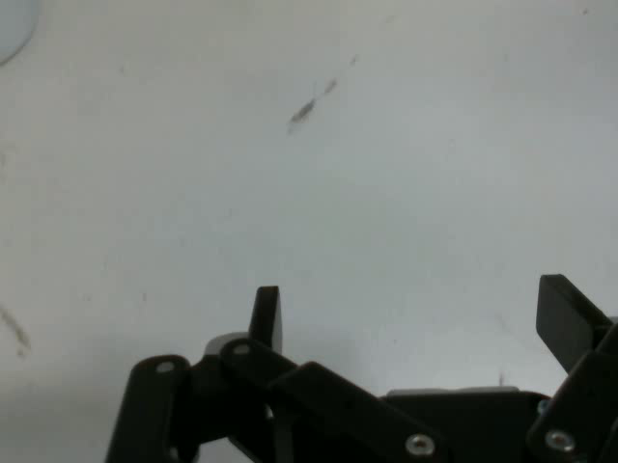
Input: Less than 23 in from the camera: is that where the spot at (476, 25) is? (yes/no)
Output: yes
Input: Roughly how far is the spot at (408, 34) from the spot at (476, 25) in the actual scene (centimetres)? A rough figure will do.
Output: ~5 cm
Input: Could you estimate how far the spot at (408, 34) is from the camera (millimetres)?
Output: ~383 mm
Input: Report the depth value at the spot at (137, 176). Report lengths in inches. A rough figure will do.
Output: ~13 in
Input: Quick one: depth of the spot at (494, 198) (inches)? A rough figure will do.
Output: ~14 in
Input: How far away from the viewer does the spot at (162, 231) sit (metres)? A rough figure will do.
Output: ~0.32 m
